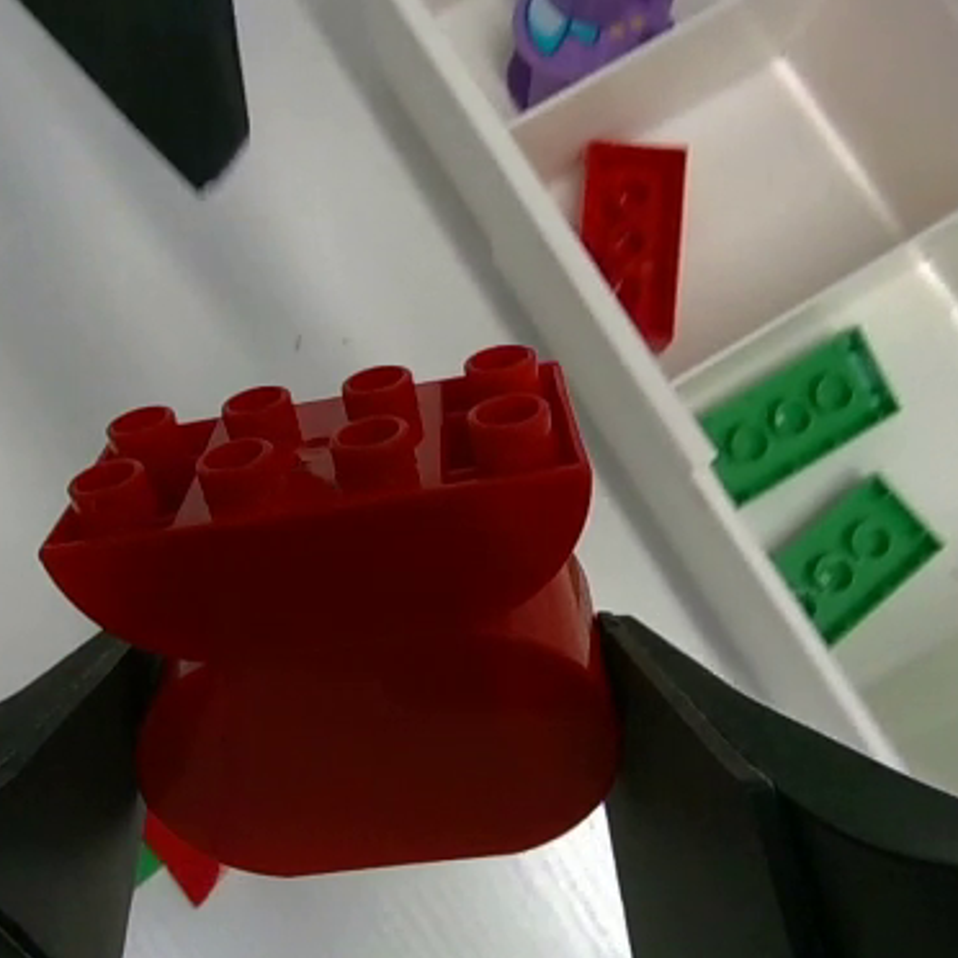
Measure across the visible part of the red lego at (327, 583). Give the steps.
Physical size ≈ 6.3 cm
Opposite edges: (298, 404), (374, 864)
Size in pixels = √((374 − 298)² + (864 − 404)²) = 466 px
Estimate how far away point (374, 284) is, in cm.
35.0
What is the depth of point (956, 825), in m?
0.074
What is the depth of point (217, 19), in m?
0.144
